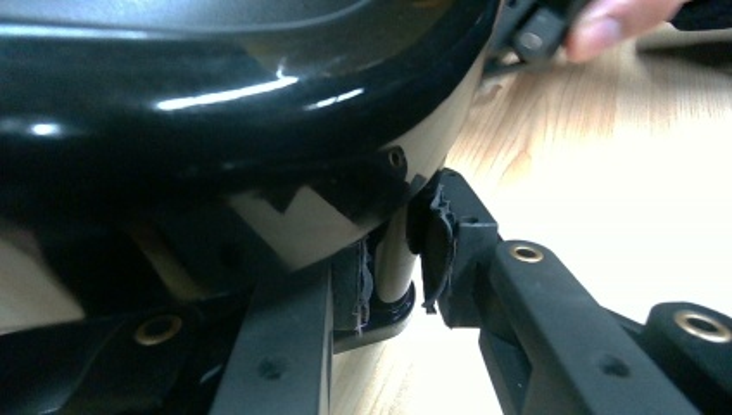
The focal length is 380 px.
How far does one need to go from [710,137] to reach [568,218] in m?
0.110

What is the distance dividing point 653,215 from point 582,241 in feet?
0.132

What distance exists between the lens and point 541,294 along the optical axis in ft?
0.209

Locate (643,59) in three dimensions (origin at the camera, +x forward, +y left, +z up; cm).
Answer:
(23.8, -17.7, 9.5)

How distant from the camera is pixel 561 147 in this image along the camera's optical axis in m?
0.186

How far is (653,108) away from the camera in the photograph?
0.209 m

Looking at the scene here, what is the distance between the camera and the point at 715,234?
0.159m

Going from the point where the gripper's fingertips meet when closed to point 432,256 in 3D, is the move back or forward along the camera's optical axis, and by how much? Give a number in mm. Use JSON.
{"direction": "back", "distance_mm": 23}

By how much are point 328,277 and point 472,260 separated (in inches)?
1.22

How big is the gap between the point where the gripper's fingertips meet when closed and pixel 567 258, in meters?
0.081

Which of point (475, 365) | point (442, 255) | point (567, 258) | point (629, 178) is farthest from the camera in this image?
point (629, 178)

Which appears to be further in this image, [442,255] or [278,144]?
[442,255]

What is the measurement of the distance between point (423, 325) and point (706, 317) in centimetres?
8.0

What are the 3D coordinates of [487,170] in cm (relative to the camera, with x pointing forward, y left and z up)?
(17.4, -5.6, 1.7)

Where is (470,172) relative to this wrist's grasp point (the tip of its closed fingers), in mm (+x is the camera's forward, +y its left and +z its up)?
(62, -38, 18)

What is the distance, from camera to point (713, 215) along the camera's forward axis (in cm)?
16.5

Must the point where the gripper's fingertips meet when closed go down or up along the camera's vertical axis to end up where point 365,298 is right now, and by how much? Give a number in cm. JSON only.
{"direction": "down", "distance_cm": 2.1}

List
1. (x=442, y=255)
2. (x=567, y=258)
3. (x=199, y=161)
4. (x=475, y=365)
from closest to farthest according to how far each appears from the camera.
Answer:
(x=199, y=161) → (x=442, y=255) → (x=475, y=365) → (x=567, y=258)

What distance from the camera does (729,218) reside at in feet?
0.540

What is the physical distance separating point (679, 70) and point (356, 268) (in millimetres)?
268

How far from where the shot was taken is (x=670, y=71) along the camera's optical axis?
0.760 ft

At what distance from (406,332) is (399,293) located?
2.9 centimetres

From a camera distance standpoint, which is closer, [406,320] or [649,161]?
[406,320]

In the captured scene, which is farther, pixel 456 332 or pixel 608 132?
pixel 608 132

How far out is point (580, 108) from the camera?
206 mm

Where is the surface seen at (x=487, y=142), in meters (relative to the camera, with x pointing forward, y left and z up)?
(0.185, -0.060, 0.032)

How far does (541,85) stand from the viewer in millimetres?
216
